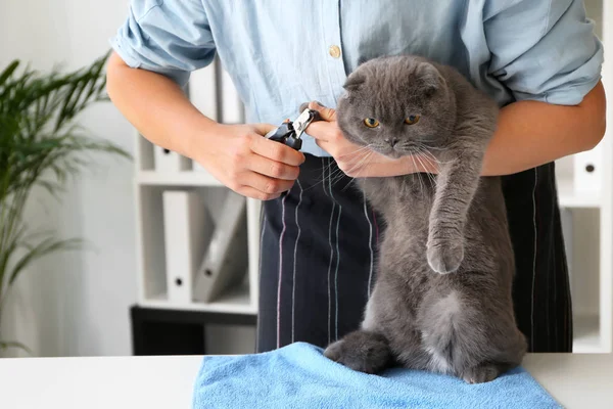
Prompt: What's the grasp width for the nail clipper?
Response: 0.05 m

Prompt: Compute the real length of the folder on shelf @ x=184, y=241.
Response: 0.28 m

Prompt: Hey, which is nearer the camera, the dark striped apron or the folder on shelf @ x=184, y=241?
Response: the dark striped apron

Prompt: Say how far the nail clipper @ x=293, y=129 is from the folder on shelf @ x=184, y=241.
Response: 1.17 m

